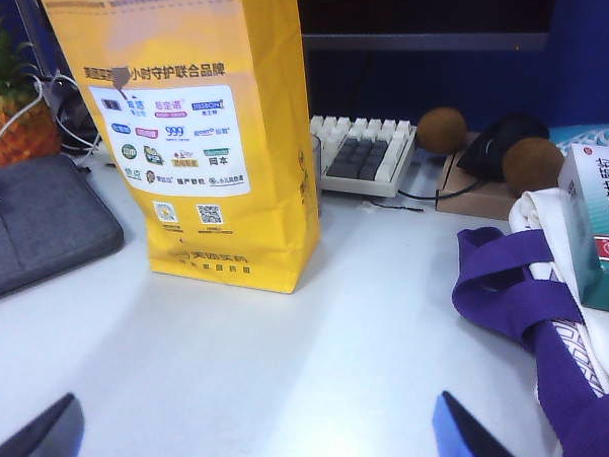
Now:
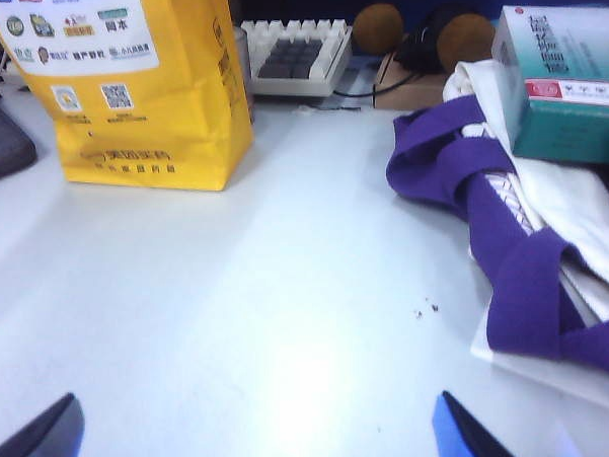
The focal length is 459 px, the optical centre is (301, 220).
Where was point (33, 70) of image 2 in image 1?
[139, 186]
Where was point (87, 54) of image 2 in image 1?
[189, 180]
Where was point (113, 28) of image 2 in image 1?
[215, 163]
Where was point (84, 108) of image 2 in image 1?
[179, 221]
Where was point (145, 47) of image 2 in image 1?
[240, 177]
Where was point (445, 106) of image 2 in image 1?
[512, 238]
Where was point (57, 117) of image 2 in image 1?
[153, 222]
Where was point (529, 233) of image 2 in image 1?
[598, 395]
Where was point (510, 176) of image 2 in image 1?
[578, 327]
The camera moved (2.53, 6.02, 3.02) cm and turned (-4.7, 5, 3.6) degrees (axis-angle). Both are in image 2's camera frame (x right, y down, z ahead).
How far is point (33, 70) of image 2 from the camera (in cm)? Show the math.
In image 1: (139, 186)
Lens distortion: small
Corrected for the turn = (139, 186) rotated by (4.7, -5, -3.6) degrees = (88, 158)
Disparity in y = 158 - 70 = 88 px
Pixels from centre = 158 - 220 = -62 px
Depth = (focal length * move down - pixels from centre * move ahead) / disparity = (459 * 6.02 - (-62) * 3.02) / 88 = (2763.18 - (-187.24)) / 88 = 2950.42 / 88 = 33.5 cm
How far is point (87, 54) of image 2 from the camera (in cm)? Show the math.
In image 1: (189, 180)
Lens distortion: small
Corrected for the turn = (189, 180) rotated by (4.7, -5, -3.6) degrees = (141, 149)
Disparity in y = 149 - 54 = 95 px
Pixels from centre = 149 - 220 = -71 px
Depth = (focal length * move down - pixels from centre * move ahead) / disparity = (459 * 6.02 - (-71) * 3.02) / 95 = (2763.18 - (-214.42)) / 95 = 2977.6 / 95 = 31.3 cm
